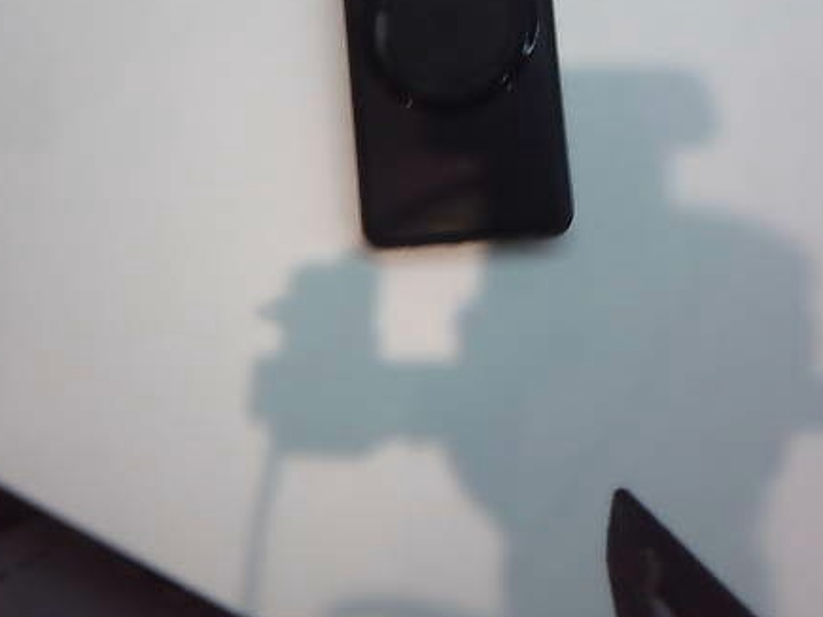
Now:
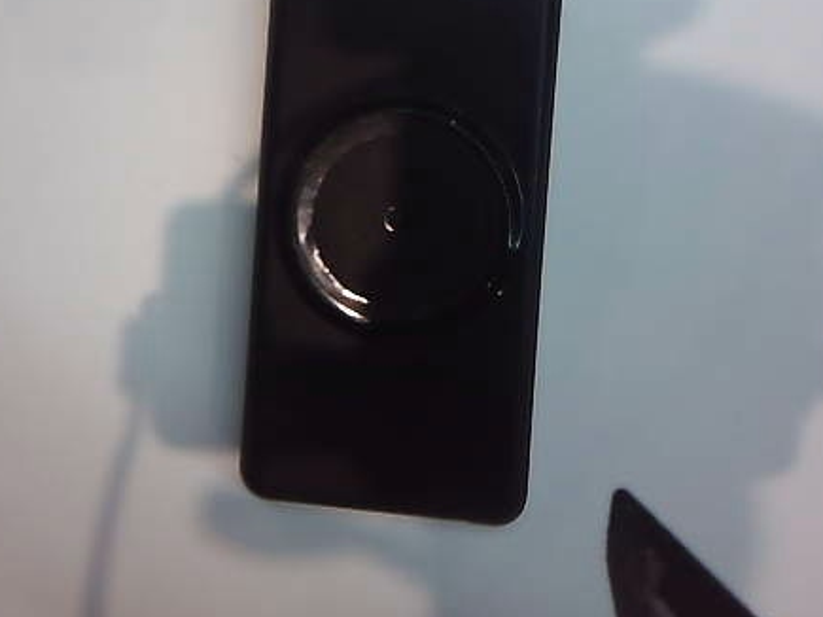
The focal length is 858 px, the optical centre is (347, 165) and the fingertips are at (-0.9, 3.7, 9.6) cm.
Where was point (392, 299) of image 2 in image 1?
[450, 79]
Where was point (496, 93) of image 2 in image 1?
out of view
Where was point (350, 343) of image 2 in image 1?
[427, 119]
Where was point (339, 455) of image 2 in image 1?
[429, 200]
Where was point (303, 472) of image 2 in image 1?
[405, 217]
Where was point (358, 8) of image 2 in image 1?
out of view
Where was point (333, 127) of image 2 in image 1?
out of view
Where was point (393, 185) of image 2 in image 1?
[439, 0]
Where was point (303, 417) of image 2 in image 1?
[400, 178]
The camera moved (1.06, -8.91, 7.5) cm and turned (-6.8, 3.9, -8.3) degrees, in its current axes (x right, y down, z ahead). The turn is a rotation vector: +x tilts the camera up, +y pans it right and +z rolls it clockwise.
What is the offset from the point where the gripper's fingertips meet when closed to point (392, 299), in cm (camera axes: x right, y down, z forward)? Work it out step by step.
Match in image 1: (450, 79)
Lens distortion: small
Without the rotation = (450, 79) rotated by (6.8, -3.9, 8.3) degrees = (411, -13)
Parallax in y = -13 − 299 = -312 px
Pixels from centre = -13 − 165 = -178 px
Depth = (focal length × move down − pixels from centre × move ahead) ÷ parallax = (858 × (-8.91) − (-178) × 7.5) ÷ (-312) = (-7644.78 − (-1335)) ÷ (-312) = -6309.78 ÷ (-312) = 20.2 cm
Right of the camera = (x − centre x) × depth ÷ focal length = (392 − 347) × 20.2 ÷ 858 = 1.1 cm
Down from the camera = (y − centre y) × depth ÷ focal length = (299 − 165) × 20.2 ÷ 858 = 3.2 cm
Offset = (right, down, depth) − fingertips = (1.1, 3.2, 20.2) − (-0.9, 3.7, 9.6) = (2.0, -0.5, 10.6) cm
Between the fingers? no
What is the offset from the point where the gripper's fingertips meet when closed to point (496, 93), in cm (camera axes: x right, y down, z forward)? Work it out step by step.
Match in image 1: out of view, so can't triangulate
Depth ≈ 20.1 cm
Right of the camera = (x − centre x) × depth ÷ focal length = (496 − 347) × 20.1 ÷ 858 = 3.5 cm
Down from the camera = (y − centre y) × depth ÷ focal length = (93 − 165) × 20.1 ÷ 858 = -1.7 cm
Offset = (right, down, depth) − fingertips = (3.5, -1.7, 20.1) − (-0.9, 3.7, 9.6) = (4.4, -5.4, 10.5) cm
Between the fingers? no
